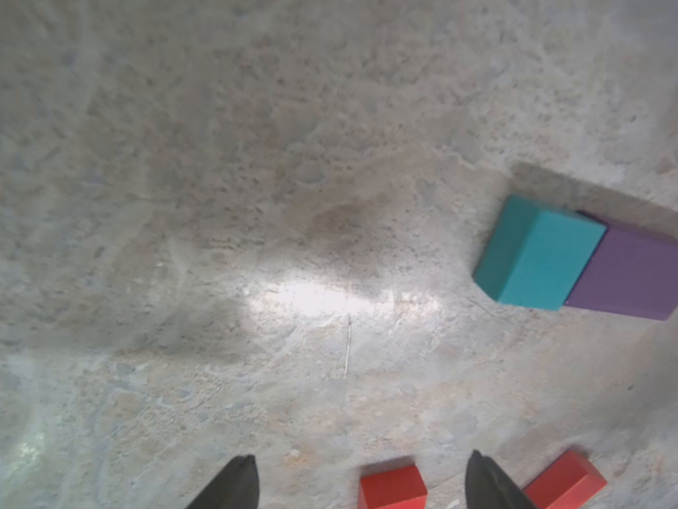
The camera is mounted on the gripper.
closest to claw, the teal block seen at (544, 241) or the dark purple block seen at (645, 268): The teal block
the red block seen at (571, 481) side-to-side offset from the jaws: Right by 12 cm
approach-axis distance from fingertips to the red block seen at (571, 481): 6 cm
